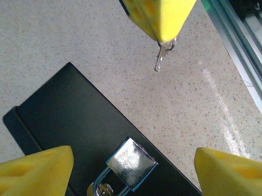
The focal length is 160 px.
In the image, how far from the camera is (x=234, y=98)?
0.295m

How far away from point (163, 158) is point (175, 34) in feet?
0.324

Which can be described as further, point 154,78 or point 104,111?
point 154,78

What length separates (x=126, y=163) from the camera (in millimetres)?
115

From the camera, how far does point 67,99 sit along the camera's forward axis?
0.149m

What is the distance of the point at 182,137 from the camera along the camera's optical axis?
290mm

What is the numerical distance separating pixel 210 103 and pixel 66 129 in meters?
0.261

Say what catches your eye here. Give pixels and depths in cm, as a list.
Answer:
- padlock [131, 162]: 11.4 cm
- black box [61, 118]: 14.4 cm
- key [160, 59]: 12.7 cm

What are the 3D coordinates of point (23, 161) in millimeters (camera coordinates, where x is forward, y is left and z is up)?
(71, 49, -29)

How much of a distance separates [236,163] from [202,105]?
0.247m

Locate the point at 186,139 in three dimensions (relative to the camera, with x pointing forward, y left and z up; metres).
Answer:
(0.288, -0.101, -0.075)

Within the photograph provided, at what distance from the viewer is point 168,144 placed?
290 millimetres

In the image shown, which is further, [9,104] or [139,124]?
[9,104]

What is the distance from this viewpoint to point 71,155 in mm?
94

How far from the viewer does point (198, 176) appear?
0.088m

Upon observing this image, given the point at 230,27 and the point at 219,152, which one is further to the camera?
the point at 230,27

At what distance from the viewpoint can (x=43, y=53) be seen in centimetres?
38.6

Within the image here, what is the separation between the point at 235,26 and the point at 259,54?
79 mm
